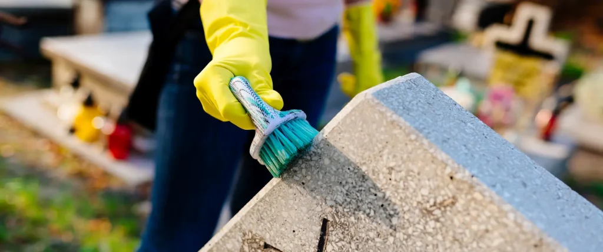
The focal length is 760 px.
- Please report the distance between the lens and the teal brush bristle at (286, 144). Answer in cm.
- around 108.2cm
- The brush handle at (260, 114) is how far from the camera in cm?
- around 107.1cm
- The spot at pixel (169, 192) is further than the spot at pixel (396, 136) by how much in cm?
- around 34.9cm
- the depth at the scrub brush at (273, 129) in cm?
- around 107.7cm
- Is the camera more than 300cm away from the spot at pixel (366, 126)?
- no
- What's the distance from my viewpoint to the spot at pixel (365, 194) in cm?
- around 107.9cm
